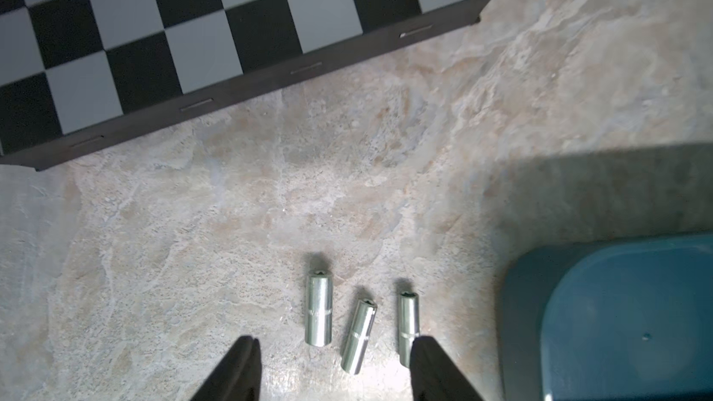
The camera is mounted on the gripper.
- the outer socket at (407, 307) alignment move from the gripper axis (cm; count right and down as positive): [5.1, 7.6]
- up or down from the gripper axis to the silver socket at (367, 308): down
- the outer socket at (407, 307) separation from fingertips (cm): 12.5
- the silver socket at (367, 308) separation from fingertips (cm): 11.8
